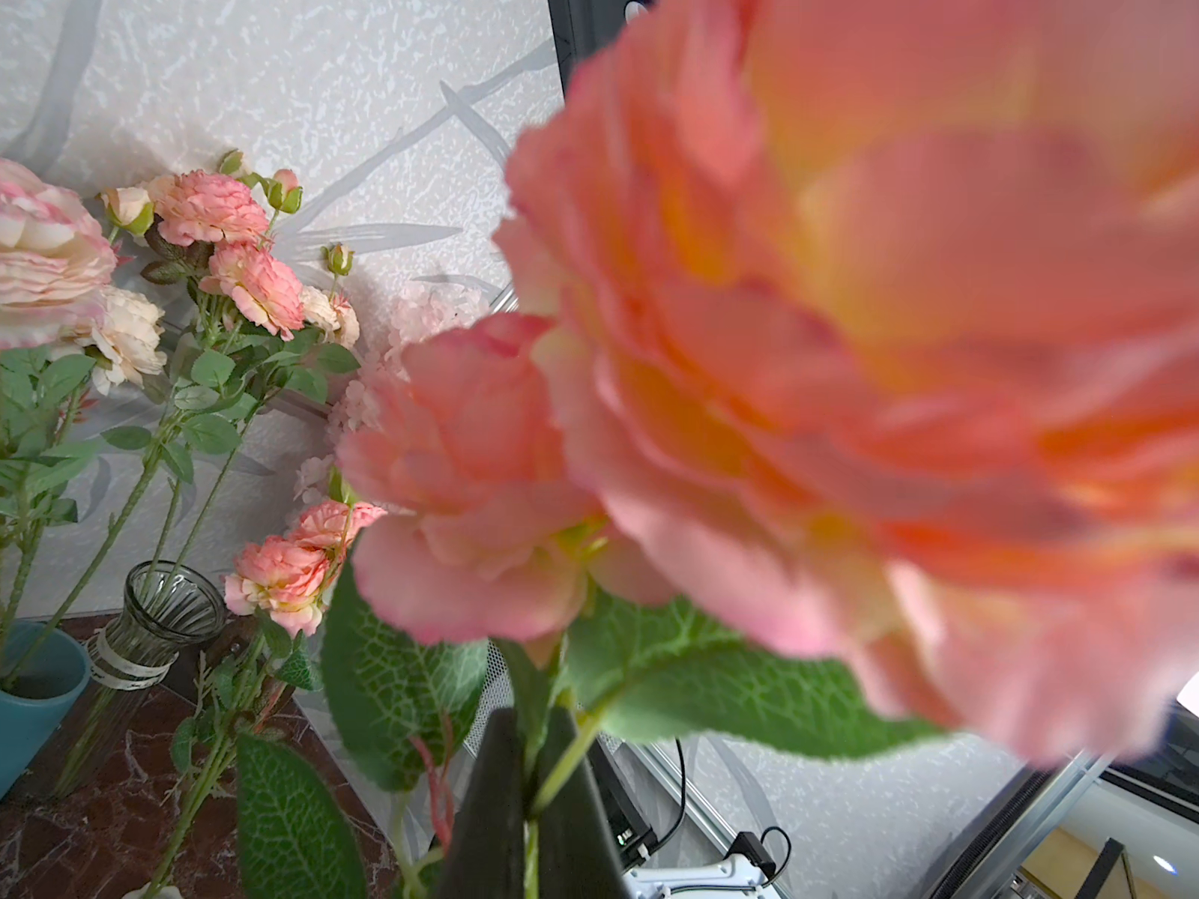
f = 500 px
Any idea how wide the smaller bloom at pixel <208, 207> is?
Maybe 5.1 cm.
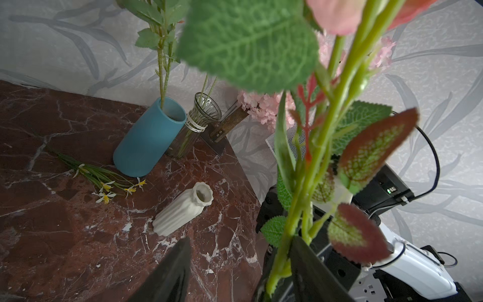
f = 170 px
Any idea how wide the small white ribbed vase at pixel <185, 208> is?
Maybe 5.6 cm.
